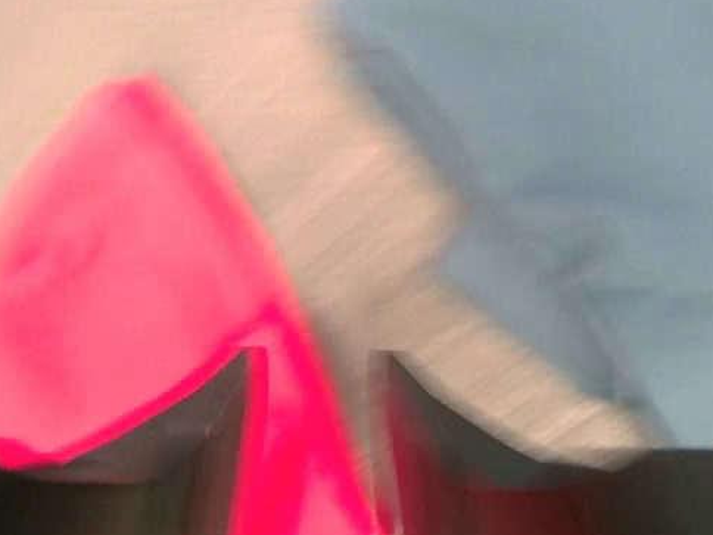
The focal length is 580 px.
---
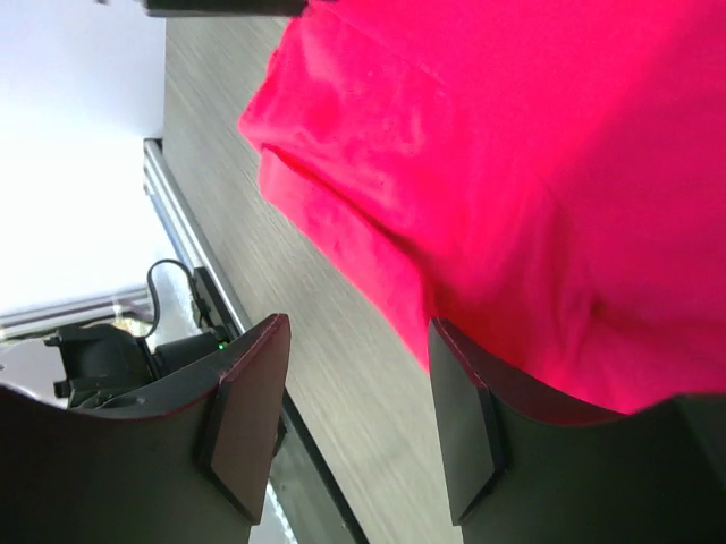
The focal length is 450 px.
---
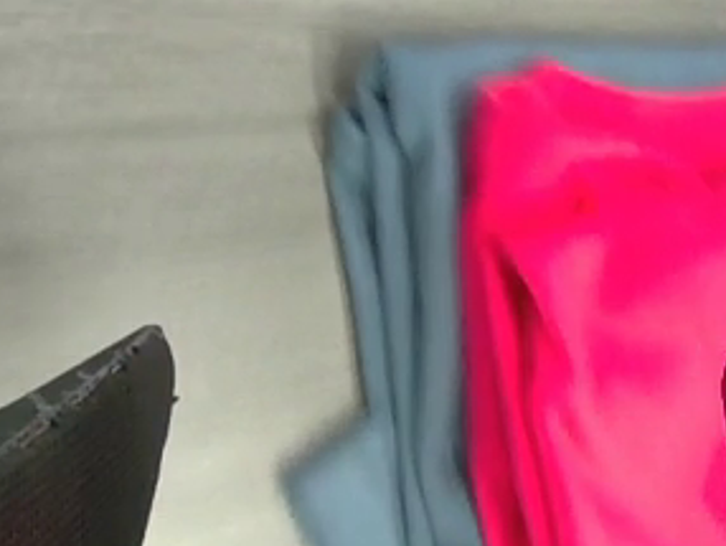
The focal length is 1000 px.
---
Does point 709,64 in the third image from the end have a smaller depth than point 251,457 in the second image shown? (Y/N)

N

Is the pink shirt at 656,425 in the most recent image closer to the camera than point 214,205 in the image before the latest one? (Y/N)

Y

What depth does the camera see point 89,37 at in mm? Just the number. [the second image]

435

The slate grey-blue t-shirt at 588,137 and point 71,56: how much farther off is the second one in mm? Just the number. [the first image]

97

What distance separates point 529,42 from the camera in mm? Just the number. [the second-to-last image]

130

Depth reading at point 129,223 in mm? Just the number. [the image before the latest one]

630

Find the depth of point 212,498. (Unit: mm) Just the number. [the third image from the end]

92

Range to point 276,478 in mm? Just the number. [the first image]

238

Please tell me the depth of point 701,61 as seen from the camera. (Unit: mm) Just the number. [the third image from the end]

212

